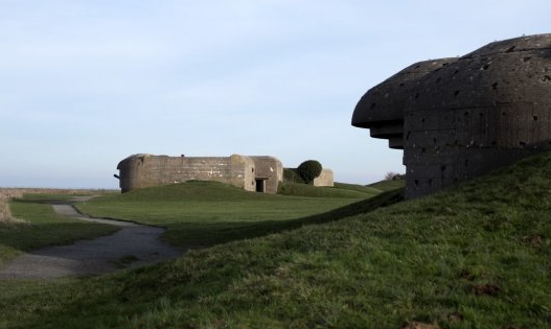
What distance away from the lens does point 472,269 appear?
8.72m

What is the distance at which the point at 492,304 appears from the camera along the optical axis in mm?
7631

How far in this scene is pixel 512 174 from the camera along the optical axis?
13961 mm

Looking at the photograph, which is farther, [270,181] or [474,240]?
[270,181]

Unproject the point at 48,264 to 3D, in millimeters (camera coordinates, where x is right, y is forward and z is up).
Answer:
(-5105, 18196, -2258)

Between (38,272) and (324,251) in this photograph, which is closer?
(324,251)

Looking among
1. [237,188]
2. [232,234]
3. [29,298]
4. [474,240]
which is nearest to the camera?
[474,240]

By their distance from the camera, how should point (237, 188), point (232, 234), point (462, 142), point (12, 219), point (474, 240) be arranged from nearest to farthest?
point (474, 240)
point (462, 142)
point (232, 234)
point (12, 219)
point (237, 188)

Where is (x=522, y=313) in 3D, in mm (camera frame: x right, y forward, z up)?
(2228, 7380, -1350)

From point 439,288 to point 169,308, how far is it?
2.79 m

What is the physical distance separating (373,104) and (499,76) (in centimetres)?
520

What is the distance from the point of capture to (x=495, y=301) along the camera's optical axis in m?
7.70

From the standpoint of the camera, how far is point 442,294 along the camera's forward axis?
800 centimetres

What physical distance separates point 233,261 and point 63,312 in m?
2.64

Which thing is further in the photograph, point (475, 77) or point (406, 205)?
point (475, 77)

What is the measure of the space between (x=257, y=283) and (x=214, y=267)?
7.19 feet

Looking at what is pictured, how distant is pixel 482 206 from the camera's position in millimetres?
11964

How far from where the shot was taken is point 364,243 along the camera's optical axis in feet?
33.2

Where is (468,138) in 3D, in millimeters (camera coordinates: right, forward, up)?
(3854, 16232, 522)

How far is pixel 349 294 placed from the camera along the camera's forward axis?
8161mm

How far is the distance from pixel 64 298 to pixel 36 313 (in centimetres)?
91

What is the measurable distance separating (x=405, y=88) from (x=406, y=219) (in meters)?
9.14

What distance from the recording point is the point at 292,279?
28.7ft
